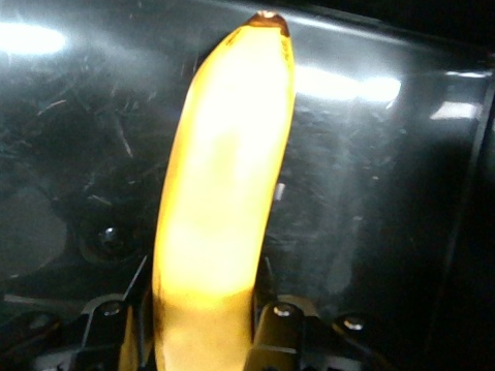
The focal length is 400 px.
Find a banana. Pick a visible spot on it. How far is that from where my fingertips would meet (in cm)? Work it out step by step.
Where the fingertips would meet: pixel (205, 293), depth ≈ 16.4 cm
Banana: pixel (233, 131), depth ≈ 12.2 cm
Forward = object depth - fingertip depth = 12.2 - 16.4 = -4.2 cm
Right of the fingertips ≈ 1.1 cm
Down from the fingertips ≈ -6.5 cm
Straight-line distance = sqrt(forward^2 + right^2 + down^2) = sqrt((-4.2)^2 + 1.1^2 + (-6.5)^2) = 7.8 cm
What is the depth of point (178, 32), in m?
0.159
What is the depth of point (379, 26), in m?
0.165
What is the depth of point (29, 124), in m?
0.159
